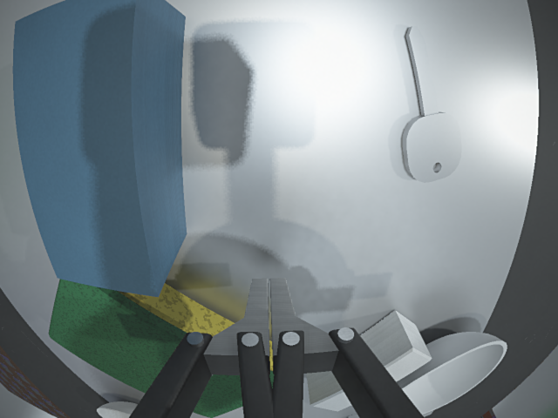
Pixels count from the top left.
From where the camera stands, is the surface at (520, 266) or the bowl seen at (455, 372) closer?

The surface at (520, 266).

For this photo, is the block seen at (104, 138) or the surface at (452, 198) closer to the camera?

The block seen at (104, 138).

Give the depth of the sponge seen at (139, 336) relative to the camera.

Around 8.7 cm.

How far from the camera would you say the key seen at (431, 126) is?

Around 7.9 cm.

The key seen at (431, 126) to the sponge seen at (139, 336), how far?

Around 13.4 cm.

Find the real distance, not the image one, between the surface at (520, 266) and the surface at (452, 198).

Around 9.6 cm.

